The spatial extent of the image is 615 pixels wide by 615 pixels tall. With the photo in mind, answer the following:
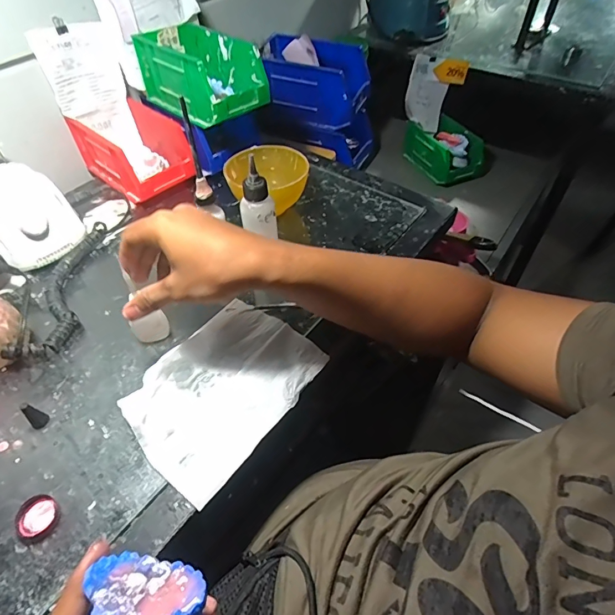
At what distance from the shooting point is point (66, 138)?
2.018ft

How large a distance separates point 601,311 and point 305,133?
0.670 metres

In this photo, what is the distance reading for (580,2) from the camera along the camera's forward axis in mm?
1091

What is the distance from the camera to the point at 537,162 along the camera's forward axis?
937mm

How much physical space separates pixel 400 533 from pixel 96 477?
0.835 feet

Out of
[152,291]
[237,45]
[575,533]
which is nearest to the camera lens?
[575,533]

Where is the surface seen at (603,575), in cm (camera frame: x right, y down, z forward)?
(14.3, 13.0, 19.9)

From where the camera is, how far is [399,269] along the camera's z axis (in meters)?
0.384

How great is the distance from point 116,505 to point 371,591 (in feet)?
0.687

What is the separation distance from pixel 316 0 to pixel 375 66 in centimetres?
21.9

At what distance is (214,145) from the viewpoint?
638 mm

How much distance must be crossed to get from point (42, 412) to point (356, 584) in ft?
1.018

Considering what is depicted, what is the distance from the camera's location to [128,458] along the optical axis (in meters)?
0.359

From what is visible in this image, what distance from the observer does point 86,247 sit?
1.712 ft

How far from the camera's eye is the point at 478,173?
900 millimetres

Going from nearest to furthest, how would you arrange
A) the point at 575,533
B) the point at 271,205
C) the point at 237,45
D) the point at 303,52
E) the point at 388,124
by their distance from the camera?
the point at 575,533, the point at 271,205, the point at 237,45, the point at 303,52, the point at 388,124

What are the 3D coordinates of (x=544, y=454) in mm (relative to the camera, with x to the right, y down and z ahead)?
(161, 99, 279)

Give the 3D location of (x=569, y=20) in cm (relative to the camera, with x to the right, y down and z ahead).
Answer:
(69.2, -75.8, 108.8)

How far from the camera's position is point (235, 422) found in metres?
0.387

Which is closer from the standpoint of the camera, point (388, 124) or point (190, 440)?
point (190, 440)

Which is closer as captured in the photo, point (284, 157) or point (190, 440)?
point (190, 440)

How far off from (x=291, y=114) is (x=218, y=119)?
0.337 metres

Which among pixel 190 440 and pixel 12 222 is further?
pixel 12 222
